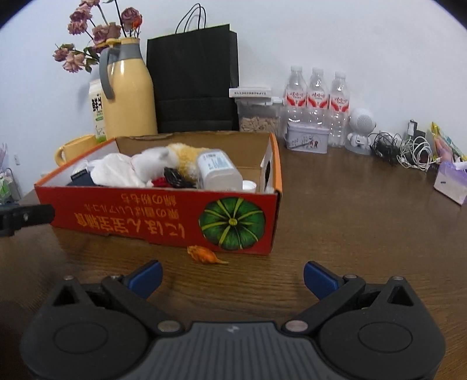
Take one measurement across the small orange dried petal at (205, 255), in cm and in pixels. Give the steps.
Real size ≈ 4.3 cm
Edges: (187, 249), (228, 263)
Size in the image = sqrt((228 - 187)^2 + (263 - 249)^2) = 43 px
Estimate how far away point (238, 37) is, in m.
0.486
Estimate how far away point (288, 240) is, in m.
0.231
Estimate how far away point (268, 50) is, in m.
0.495
